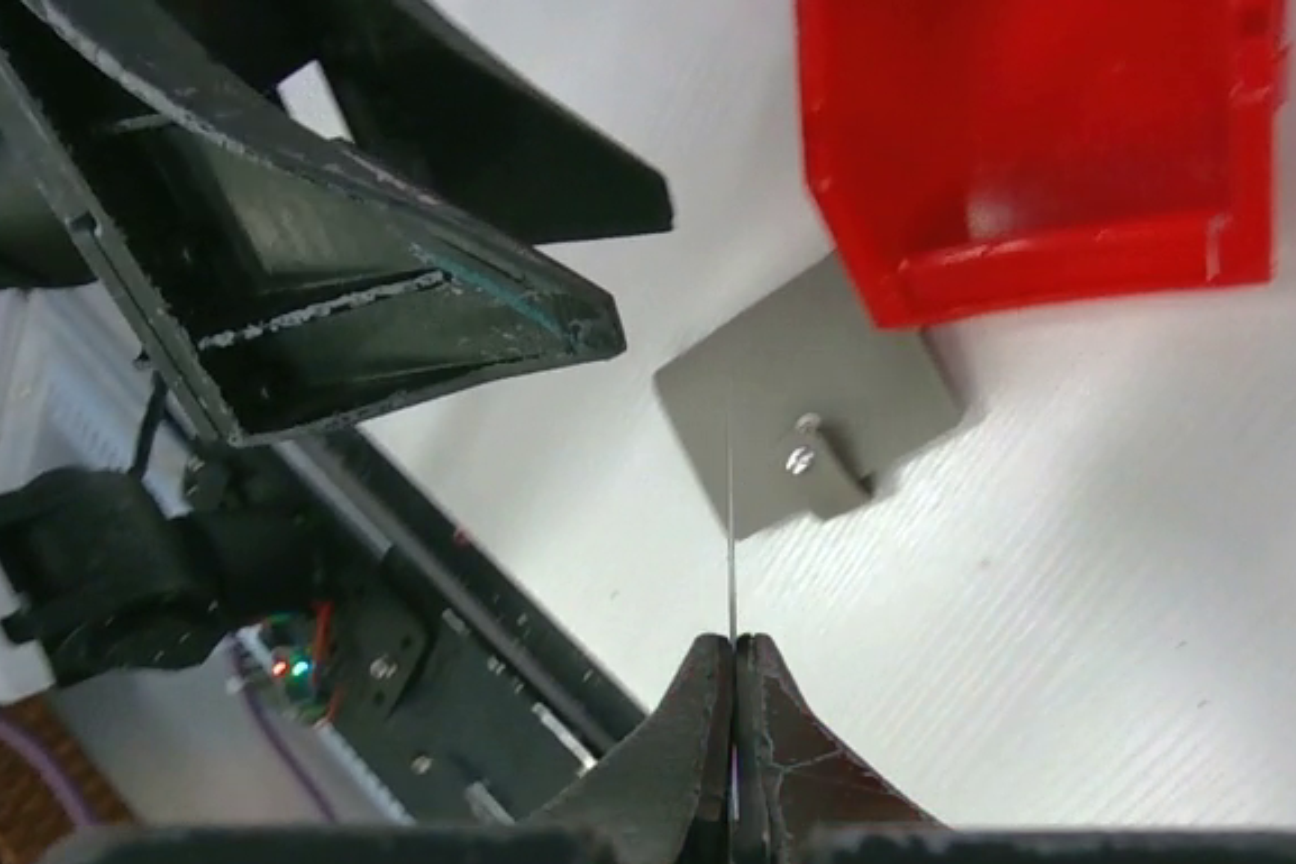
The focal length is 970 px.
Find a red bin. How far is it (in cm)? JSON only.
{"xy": [1043, 133], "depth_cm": 32.0}
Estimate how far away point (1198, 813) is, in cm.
32.9
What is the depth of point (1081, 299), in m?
0.295
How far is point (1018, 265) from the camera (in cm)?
29.1
